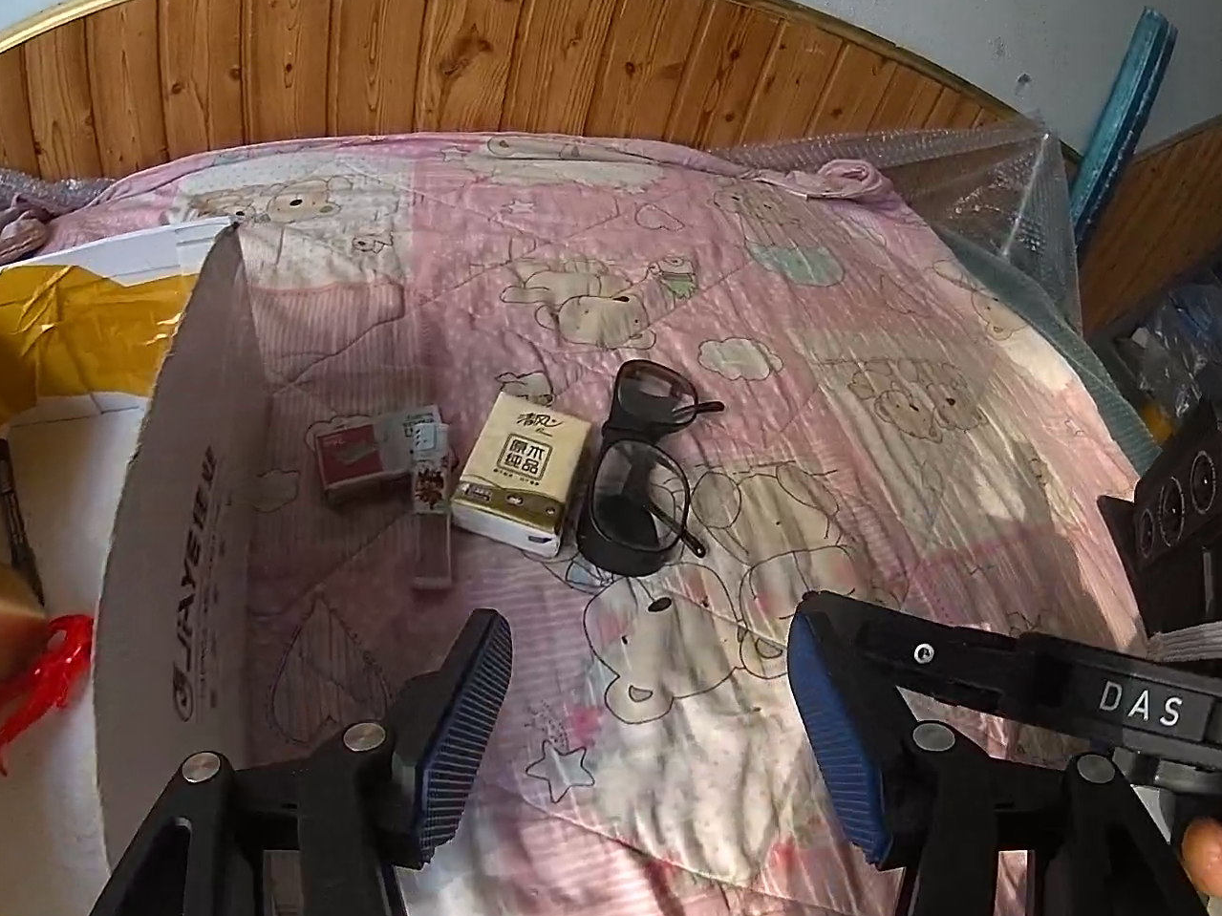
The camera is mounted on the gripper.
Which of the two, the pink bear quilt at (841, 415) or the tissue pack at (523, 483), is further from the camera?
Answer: the pink bear quilt
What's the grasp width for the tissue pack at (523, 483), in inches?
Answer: around 2.1 in
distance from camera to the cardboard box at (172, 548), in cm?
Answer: around 14.3 cm
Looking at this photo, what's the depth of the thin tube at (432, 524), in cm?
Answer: around 26.5 cm
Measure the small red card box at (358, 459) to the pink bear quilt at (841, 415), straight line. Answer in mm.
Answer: around 318 mm
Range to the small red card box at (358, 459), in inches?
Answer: around 10.5 in
